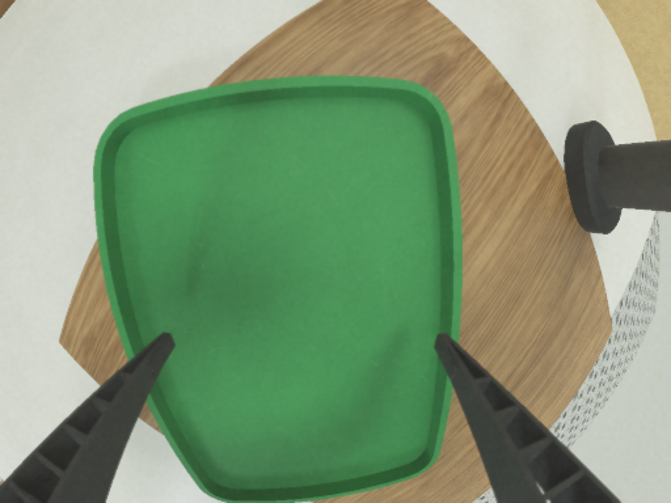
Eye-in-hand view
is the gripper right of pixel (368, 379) no
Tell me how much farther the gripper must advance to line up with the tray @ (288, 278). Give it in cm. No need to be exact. 2
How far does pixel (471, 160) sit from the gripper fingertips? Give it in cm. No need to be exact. 12
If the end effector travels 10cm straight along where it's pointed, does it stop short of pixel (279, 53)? no
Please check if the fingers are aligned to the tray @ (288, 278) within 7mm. no
